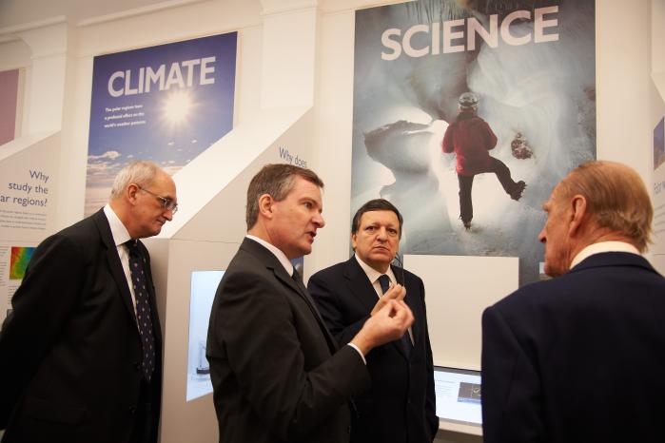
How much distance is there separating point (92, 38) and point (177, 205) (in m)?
3.87

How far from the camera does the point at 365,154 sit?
368cm

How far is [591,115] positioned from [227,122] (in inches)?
118

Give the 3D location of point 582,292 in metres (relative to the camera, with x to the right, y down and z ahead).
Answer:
(0.51, 0.14, 0.93)

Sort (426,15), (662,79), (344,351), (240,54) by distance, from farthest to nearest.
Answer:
(240,54) > (426,15) > (662,79) > (344,351)

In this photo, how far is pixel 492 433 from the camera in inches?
38.1

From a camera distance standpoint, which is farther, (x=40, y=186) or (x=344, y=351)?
(x=40, y=186)

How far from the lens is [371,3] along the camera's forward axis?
3.77m

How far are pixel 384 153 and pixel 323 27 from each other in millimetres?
1279

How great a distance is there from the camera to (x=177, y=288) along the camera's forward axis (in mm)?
2049

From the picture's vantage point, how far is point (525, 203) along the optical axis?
319 centimetres

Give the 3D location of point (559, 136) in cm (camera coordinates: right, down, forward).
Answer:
(158, -59, 315)

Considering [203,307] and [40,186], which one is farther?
[40,186]

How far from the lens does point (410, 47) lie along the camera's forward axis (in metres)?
3.63

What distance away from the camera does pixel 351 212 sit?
3680 mm

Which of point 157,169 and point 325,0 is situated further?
point 325,0

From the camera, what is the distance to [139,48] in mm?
4734

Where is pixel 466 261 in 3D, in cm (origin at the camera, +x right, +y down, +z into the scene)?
(95, 29, 320)

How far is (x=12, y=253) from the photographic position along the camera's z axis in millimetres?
4152

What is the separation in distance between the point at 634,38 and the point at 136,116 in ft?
14.4

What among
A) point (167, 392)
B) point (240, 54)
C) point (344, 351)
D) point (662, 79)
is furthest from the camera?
point (240, 54)

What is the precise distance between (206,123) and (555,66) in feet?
9.89

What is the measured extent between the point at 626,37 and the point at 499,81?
0.83 metres
